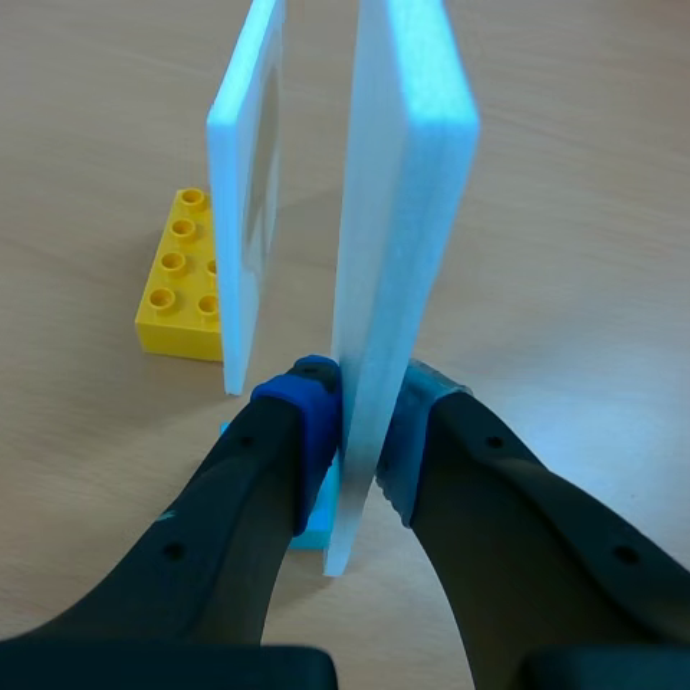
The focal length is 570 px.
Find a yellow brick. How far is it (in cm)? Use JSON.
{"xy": [178, 324], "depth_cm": 18.0}
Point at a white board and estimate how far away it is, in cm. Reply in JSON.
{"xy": [411, 144], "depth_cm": 5.5}
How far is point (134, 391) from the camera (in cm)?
18.7
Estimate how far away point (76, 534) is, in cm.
16.3
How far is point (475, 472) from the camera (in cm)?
8.7
